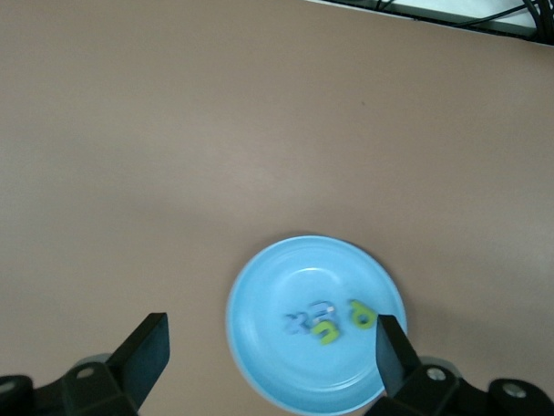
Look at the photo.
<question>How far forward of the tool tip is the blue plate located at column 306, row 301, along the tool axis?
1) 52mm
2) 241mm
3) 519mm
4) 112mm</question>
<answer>2)</answer>
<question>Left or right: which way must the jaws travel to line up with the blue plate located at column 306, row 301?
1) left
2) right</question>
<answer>2)</answer>
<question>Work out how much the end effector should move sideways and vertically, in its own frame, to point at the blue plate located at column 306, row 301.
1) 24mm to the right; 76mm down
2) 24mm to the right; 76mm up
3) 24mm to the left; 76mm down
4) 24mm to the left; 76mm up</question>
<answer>1)</answer>
